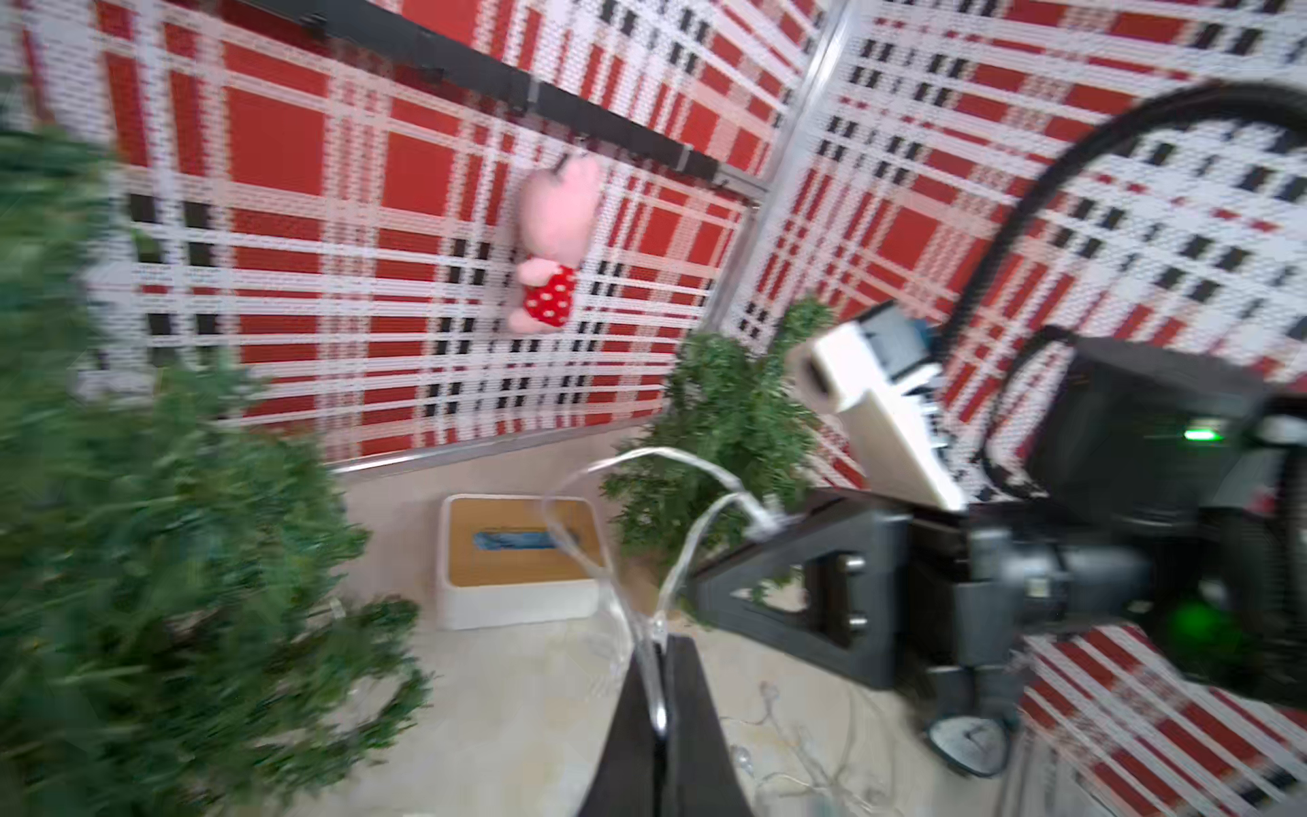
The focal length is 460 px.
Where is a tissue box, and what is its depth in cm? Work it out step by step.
Position in the image: (521, 559)
Edge pixels: (436, 562), (575, 562)
Span in pixels = 575 - 436 = 139 px
Actual span ~ 14.2 cm
Depth = focal length * actual span / span in pixels = 460 * 14.2 / 139 = 47.0 cm
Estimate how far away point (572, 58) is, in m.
0.506
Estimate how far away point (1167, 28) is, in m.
0.500
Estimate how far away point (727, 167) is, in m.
0.707
